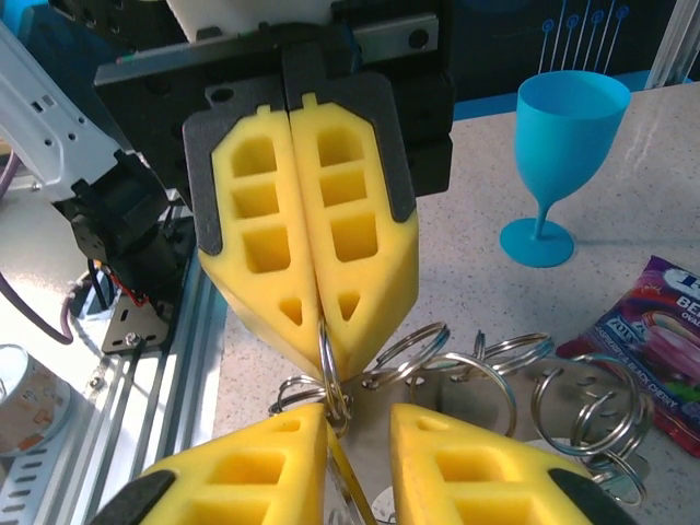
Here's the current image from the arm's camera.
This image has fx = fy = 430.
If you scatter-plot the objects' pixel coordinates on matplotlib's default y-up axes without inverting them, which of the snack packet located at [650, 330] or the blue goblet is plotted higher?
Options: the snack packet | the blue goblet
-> the snack packet
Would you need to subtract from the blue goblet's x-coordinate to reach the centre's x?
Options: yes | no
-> yes
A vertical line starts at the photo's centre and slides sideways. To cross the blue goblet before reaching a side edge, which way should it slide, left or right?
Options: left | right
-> right
